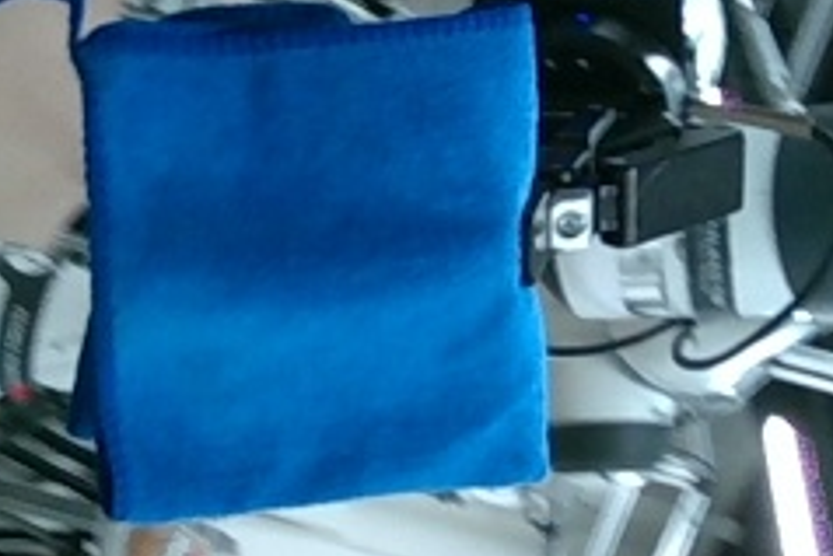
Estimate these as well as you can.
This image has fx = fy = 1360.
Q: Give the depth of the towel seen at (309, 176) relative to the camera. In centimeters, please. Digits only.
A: 30.6
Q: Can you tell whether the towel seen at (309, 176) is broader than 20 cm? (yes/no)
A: No
